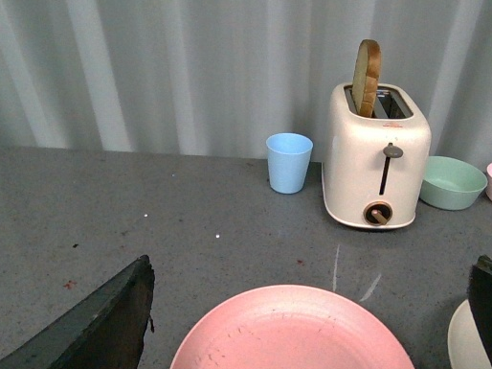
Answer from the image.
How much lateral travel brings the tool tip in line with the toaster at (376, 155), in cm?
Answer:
12.5 cm right or so.
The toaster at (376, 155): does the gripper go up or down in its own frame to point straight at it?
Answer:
Move down.
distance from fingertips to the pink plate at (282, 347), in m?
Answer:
Approximately 0.336 m.
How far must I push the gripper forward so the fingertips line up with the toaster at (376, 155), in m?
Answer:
The toaster at (376, 155): 0.381 m.
